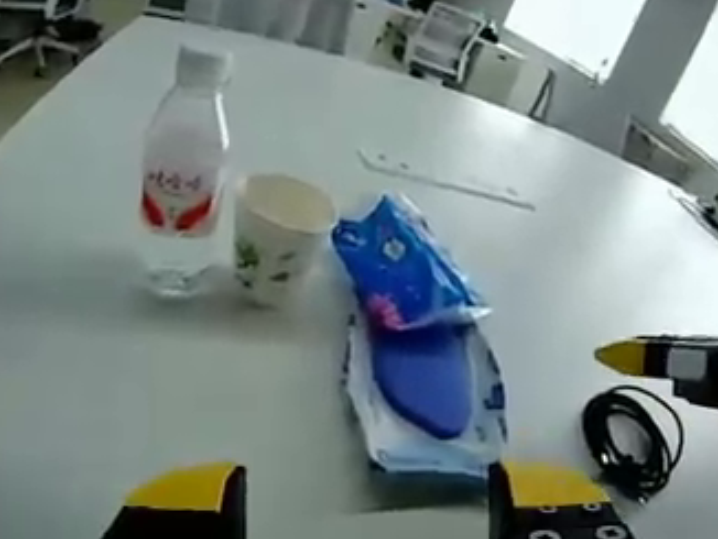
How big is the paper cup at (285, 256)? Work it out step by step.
Actual size ≈ 9.1 cm
Endpoints: (285, 177), (285, 302)
Size in pixels = 302 − 177 = 125 px
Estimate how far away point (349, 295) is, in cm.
38.5
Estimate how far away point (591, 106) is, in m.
3.09
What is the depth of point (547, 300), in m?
0.49
